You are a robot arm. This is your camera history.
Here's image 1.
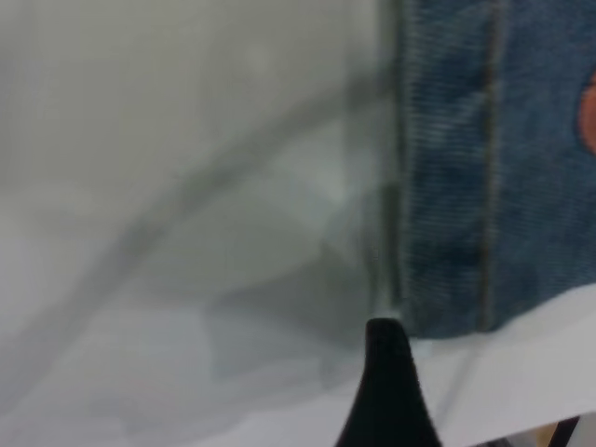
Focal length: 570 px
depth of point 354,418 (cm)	9
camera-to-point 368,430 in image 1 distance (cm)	8
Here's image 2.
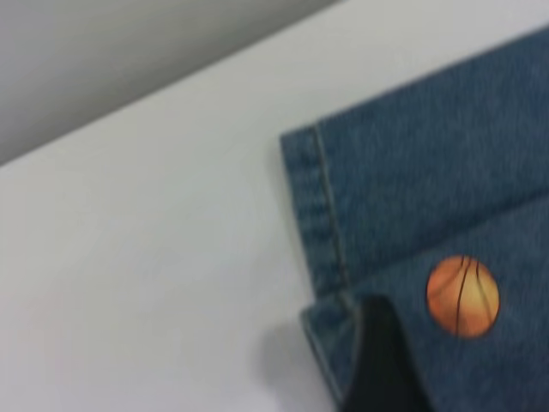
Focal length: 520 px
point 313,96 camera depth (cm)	38
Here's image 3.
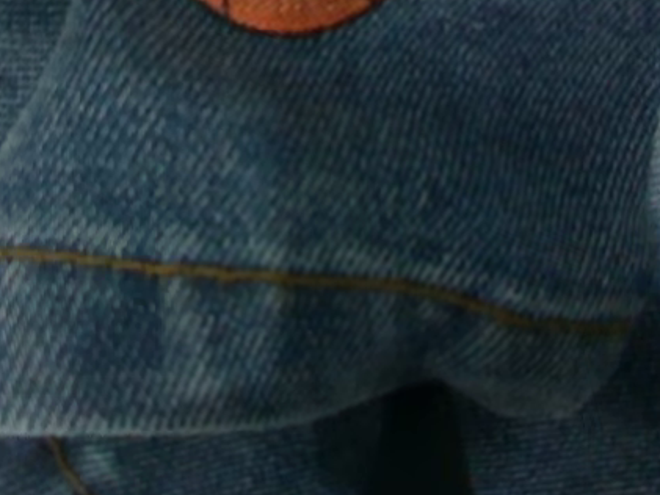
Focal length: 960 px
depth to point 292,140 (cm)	11
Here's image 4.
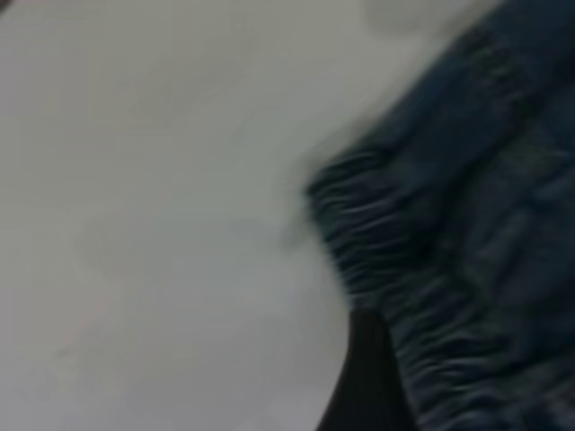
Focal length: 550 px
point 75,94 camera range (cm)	40
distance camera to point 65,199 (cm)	41
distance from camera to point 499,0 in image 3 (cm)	12
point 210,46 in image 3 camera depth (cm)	12
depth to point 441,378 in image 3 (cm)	12
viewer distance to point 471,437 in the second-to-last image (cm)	13
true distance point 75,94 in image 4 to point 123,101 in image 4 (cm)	4
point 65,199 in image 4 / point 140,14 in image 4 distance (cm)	14
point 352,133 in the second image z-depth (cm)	36
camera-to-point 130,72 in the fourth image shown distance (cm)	38
